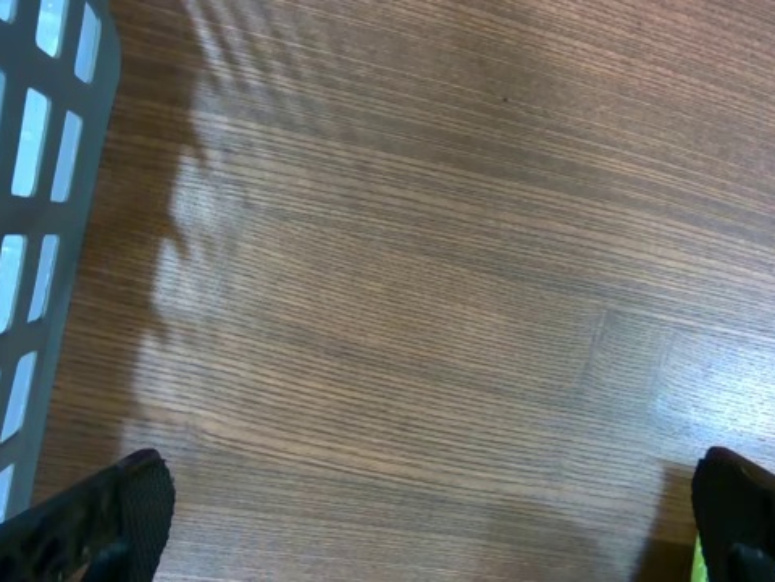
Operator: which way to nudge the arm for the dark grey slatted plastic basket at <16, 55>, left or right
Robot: left
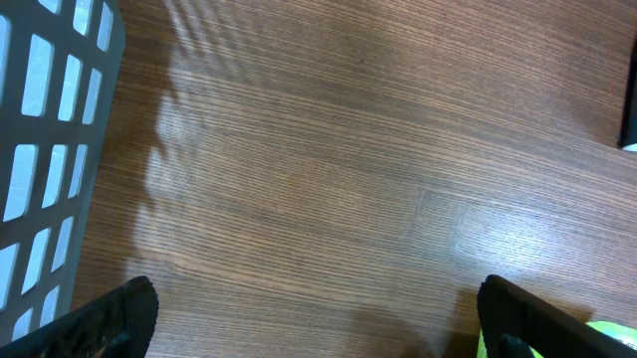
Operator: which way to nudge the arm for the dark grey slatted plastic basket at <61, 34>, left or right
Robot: left
